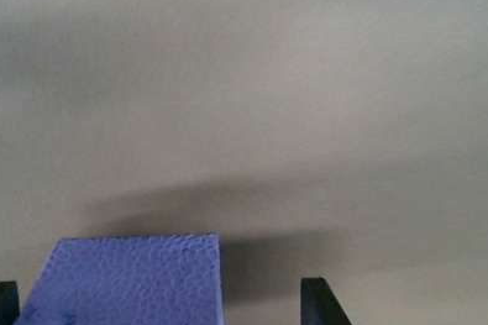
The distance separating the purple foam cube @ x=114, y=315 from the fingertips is 0.029 m.
